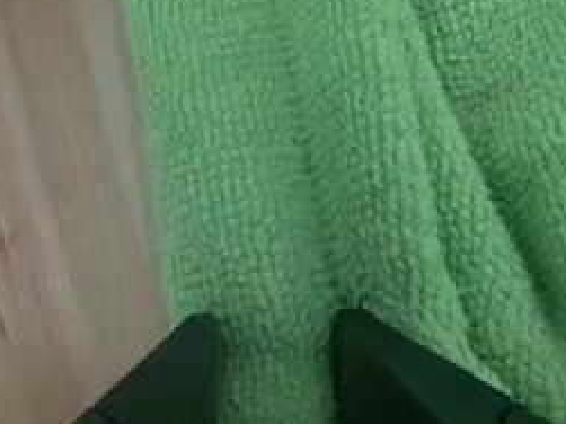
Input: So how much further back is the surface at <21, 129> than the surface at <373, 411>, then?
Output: 3.2 centimeters
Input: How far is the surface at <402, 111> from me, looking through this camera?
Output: 11.2 centimeters
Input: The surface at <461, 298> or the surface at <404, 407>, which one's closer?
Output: The surface at <404, 407>
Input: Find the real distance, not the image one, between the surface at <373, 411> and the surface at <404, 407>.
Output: 1.0 centimeters
